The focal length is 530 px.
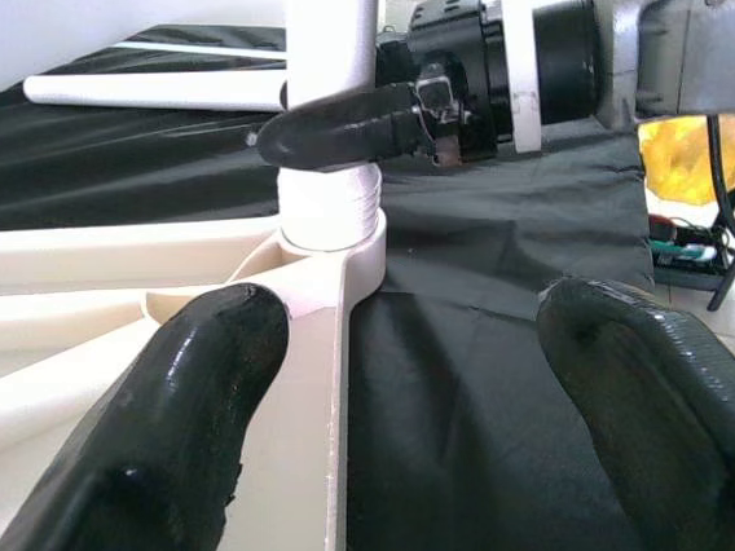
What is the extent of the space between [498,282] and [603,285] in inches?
8.56

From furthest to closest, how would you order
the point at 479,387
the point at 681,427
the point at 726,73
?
1. the point at 479,387
2. the point at 726,73
3. the point at 681,427

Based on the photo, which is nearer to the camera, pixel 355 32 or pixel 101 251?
pixel 355 32

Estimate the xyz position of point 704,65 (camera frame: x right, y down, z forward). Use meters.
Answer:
(0.114, -0.071, 0.176)

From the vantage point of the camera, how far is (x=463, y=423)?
0.226m

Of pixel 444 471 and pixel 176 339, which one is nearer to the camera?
pixel 176 339

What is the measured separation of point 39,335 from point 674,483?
251 mm

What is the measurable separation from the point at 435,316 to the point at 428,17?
0.144 metres

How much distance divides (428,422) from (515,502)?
0.155 feet

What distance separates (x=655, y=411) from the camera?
0.068 m

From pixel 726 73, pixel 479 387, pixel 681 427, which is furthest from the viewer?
pixel 479 387

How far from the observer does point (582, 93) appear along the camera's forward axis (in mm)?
195

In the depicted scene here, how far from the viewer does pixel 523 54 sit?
189 millimetres

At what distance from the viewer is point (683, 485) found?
63 millimetres

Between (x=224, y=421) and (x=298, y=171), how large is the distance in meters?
0.180

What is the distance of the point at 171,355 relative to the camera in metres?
0.070

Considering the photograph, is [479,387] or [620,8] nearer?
[620,8]

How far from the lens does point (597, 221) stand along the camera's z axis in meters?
0.340

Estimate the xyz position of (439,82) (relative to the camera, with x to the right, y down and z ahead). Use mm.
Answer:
(26, -70, 190)

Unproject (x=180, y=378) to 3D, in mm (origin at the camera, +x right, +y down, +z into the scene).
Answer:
(-24, 13, 66)

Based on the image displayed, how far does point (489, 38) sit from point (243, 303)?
156mm

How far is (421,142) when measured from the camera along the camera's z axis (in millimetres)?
207

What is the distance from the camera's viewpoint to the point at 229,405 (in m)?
0.075
